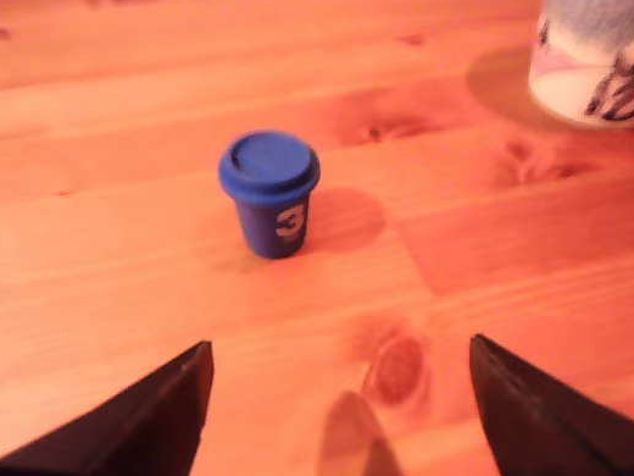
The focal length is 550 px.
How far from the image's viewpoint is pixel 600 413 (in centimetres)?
8.9

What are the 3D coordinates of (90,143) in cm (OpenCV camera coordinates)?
(-10.5, -4.4, 25.7)

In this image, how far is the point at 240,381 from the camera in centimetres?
17.5

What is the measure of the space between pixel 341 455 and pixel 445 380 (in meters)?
0.041

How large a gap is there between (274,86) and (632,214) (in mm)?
178

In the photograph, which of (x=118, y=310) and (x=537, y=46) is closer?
(x=118, y=310)

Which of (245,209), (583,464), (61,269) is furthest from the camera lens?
(61,269)

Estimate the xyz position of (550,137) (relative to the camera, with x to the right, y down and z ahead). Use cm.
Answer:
(10.9, -4.7, 25.8)

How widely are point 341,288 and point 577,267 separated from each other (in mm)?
88

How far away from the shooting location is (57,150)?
254 mm

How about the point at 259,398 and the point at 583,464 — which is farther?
the point at 259,398

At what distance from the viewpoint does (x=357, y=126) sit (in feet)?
0.871

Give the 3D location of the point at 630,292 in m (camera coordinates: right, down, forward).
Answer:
(0.112, 0.019, 0.197)

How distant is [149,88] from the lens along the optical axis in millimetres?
289

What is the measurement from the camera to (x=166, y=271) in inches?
8.10

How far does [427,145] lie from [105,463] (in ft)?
0.678

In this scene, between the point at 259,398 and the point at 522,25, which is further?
the point at 522,25

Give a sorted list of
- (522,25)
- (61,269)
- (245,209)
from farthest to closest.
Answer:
(522,25) > (61,269) > (245,209)

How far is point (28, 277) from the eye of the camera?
0.204 metres

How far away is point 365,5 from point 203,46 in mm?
109

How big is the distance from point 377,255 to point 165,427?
0.124 meters

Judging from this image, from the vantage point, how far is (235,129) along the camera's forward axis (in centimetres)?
26.4

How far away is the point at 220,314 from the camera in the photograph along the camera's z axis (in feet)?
0.631
